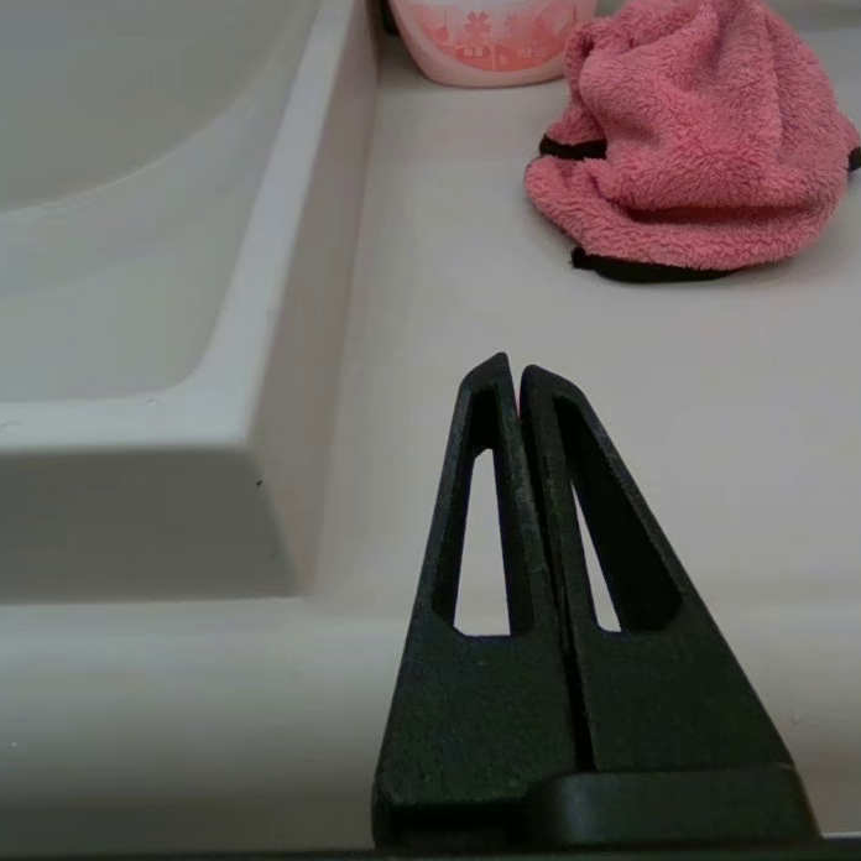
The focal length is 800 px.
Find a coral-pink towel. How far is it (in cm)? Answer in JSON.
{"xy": [690, 132], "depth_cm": 28.3}
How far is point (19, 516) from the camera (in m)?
0.188
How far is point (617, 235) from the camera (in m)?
0.291
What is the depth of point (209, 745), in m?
0.187
